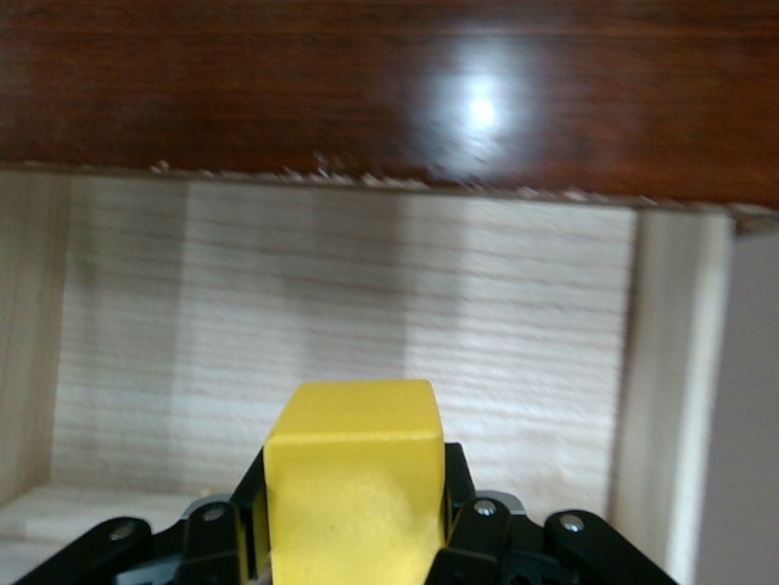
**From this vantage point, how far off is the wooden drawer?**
About 24.7 cm from the camera.

